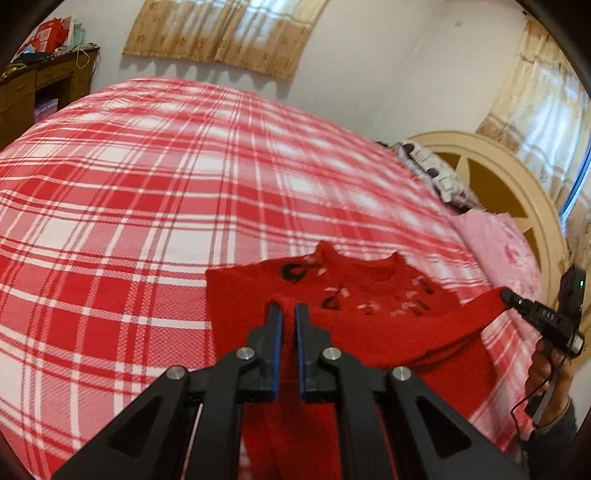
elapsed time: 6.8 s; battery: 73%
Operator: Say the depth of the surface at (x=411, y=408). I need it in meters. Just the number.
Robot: 0.048
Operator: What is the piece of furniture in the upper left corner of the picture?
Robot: It is a brown wooden desk.
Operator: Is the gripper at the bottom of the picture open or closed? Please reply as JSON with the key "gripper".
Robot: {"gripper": "open"}
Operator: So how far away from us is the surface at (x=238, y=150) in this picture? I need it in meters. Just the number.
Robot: 0.382
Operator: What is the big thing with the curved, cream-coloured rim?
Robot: The bed's headboard
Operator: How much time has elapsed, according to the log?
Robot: 6.8 s
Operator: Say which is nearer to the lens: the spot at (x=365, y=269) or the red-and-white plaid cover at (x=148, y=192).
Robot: red-and-white plaid cover
